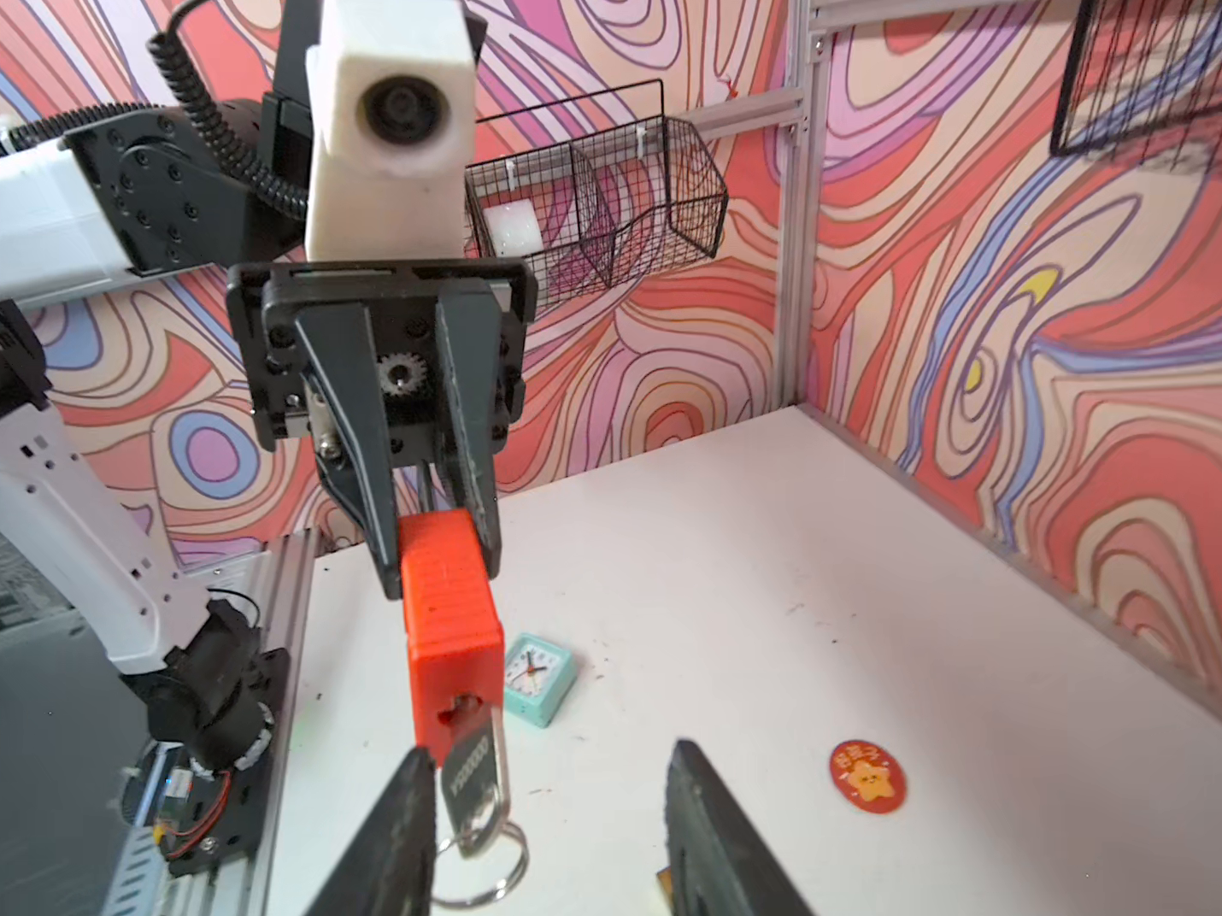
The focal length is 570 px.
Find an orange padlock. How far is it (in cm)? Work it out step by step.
Location: (452, 627)
Edge pixels: (408, 641), (502, 633)
Size in pixels = sqrt((502 - 408)^2 + (641 - 633)^2) = 94 px
Actual size: about 2.0 cm
Distance = focal length * actual size / size in pixels = 570 * 2.0 / 94 = 12.1 cm
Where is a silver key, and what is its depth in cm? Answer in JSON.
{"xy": [486, 759], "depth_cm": 12.7}
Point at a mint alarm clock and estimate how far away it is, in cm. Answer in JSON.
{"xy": [537, 663], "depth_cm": 53.0}
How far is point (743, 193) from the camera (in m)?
0.75
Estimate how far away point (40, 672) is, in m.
0.67
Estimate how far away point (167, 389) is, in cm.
68.7
